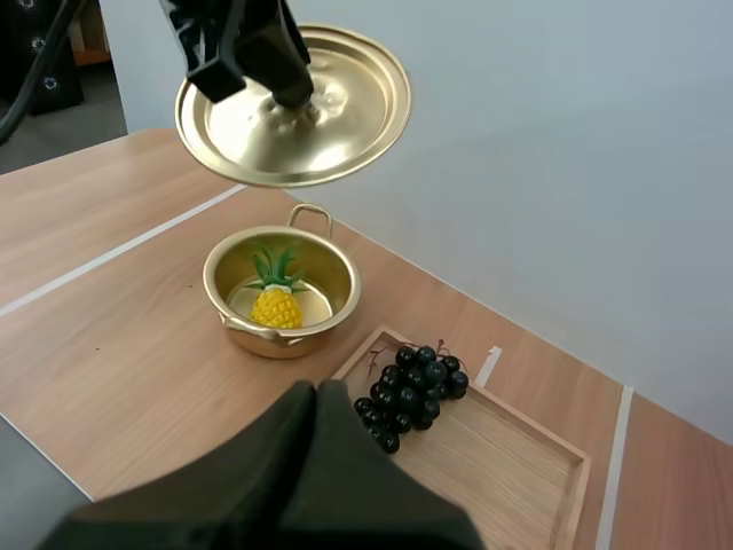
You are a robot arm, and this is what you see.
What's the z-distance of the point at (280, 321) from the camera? ~45.2 centimetres
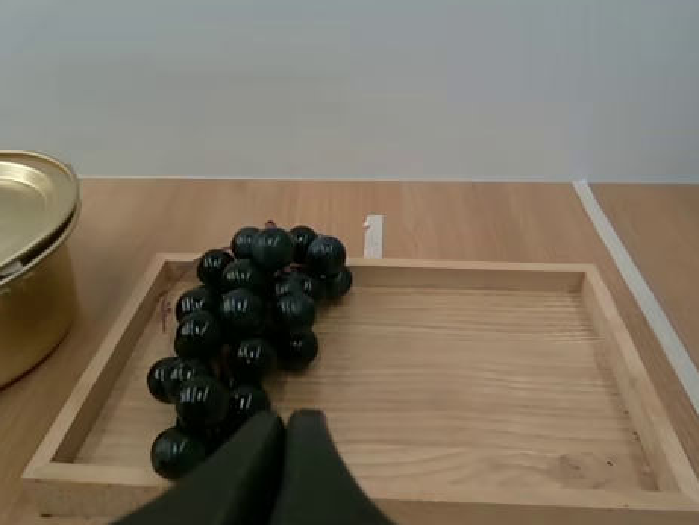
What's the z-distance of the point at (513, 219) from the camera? ~42.6 centimetres
